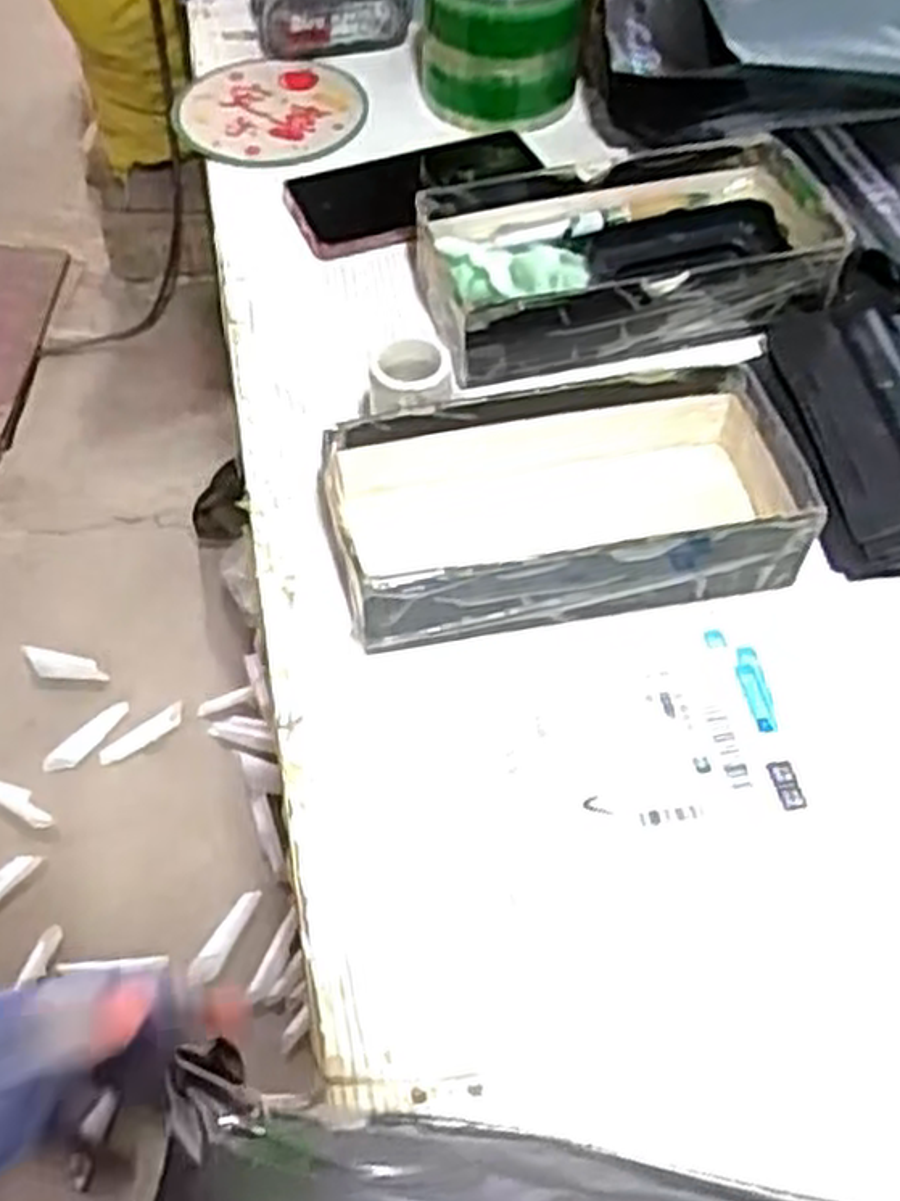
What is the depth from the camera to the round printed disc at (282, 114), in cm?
82.6
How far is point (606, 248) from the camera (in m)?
0.644
